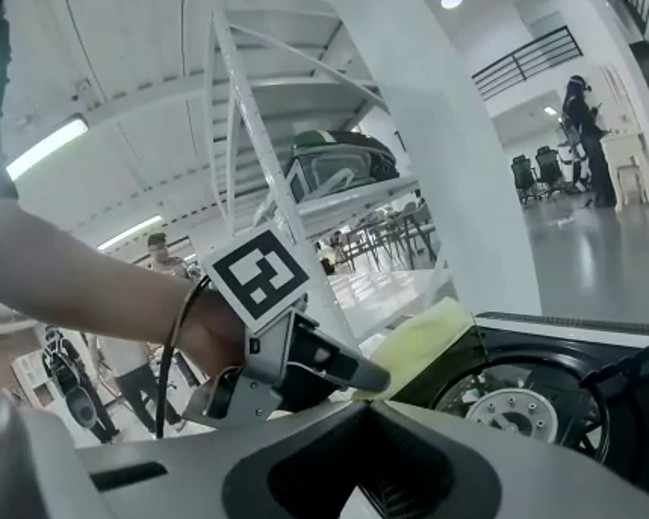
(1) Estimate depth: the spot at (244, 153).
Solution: About 103 centimetres.
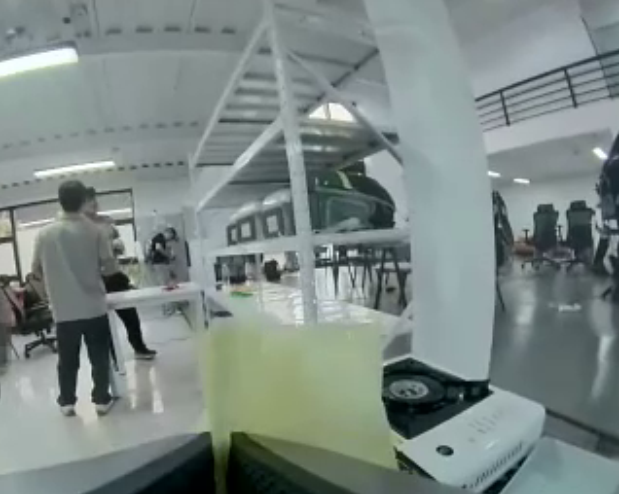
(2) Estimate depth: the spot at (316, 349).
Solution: About 11 centimetres.
